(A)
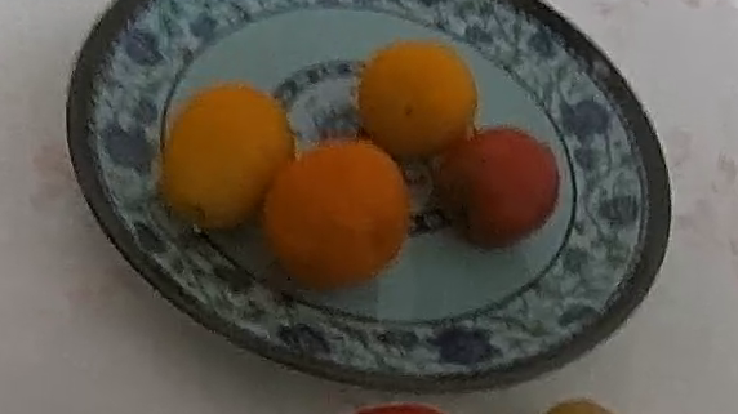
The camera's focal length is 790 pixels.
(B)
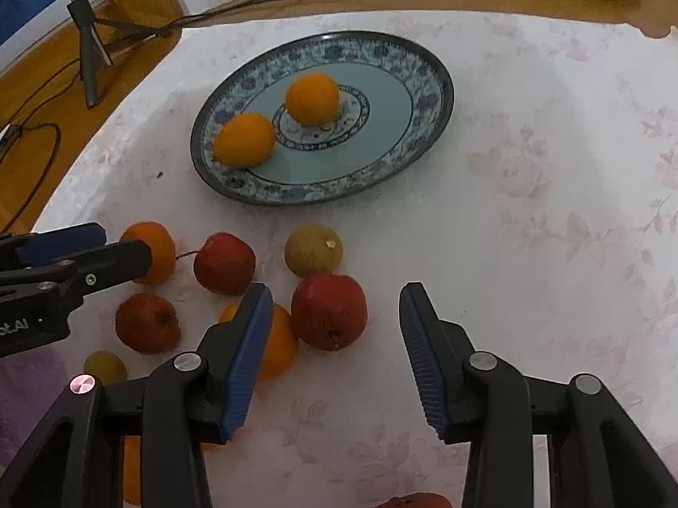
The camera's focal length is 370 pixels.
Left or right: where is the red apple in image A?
right
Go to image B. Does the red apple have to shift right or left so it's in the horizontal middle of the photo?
right
